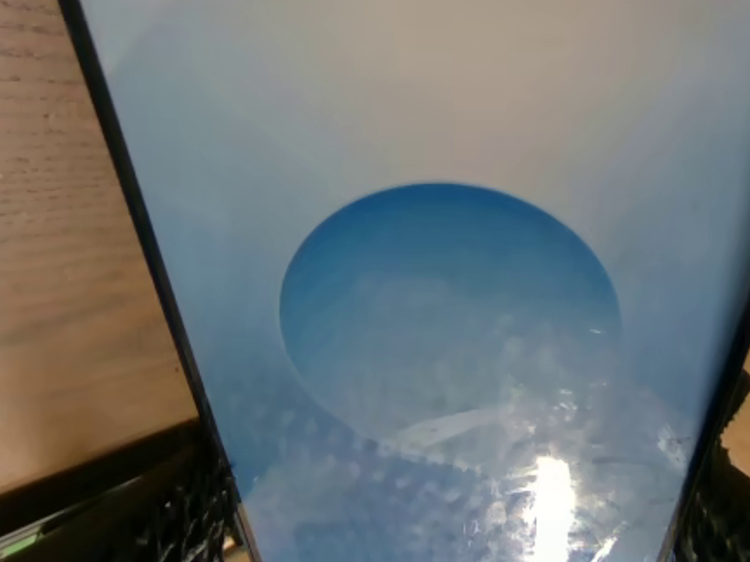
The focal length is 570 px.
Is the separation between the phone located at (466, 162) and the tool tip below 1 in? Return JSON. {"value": false}
